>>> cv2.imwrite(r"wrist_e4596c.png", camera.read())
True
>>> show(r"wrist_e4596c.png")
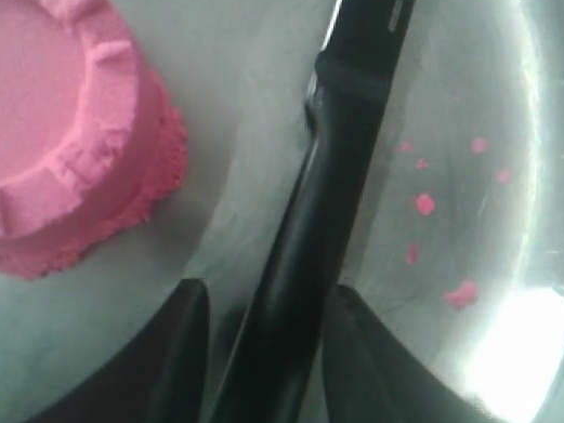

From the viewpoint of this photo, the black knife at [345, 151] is 5 inches away.
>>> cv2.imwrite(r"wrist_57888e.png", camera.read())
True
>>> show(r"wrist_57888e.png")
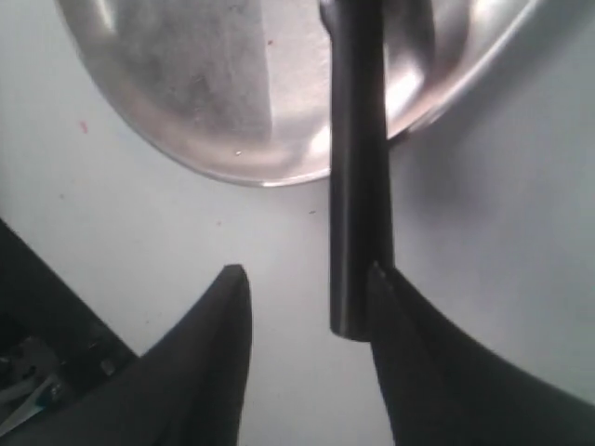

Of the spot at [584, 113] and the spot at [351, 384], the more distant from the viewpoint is the spot at [351, 384].
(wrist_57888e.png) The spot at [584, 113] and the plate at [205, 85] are 6 inches apart.
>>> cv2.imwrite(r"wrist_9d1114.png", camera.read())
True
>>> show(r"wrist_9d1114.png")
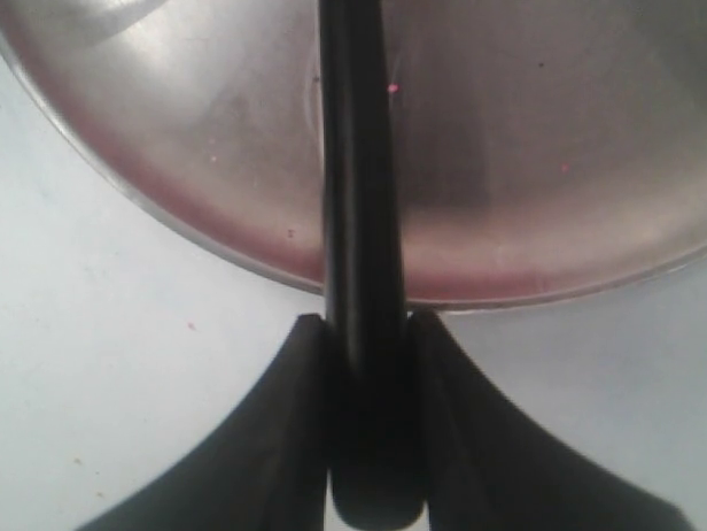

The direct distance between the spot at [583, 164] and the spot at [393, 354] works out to 3 inches.
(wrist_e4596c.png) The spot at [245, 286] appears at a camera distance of 5 inches.
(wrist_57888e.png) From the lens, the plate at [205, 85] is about 8 inches away.
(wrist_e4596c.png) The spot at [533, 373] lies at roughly 5 inches from the camera.
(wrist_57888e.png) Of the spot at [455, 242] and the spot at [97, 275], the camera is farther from the spot at [97, 275].
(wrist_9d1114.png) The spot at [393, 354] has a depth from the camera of 5 inches.
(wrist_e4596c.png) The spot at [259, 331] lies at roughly 5 inches from the camera.
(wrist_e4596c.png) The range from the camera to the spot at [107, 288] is 5 inches.
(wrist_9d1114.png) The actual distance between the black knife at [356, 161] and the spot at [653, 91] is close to 3 inches.
